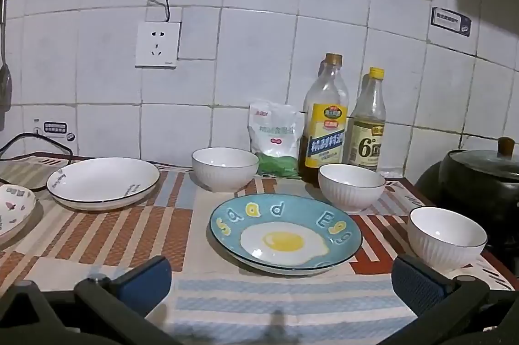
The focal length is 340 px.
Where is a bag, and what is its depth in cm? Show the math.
Pixel: (276, 126)
Edges: (270, 174), (277, 103)
Apparent size = √((277 − 270)² + (174 − 103)²) = 71 px
True size ≈ 14.8 cm
Depth = focal length × true size ÷ apparent size = 340 × 14.8 ÷ 71 = 70.9 cm
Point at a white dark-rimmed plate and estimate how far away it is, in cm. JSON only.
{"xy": [100, 183], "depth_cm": 55.3}
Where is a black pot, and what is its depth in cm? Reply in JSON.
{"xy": [503, 189], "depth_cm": 53.5}
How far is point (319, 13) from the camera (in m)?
0.636
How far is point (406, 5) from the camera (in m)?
0.648
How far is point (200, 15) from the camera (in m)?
0.607
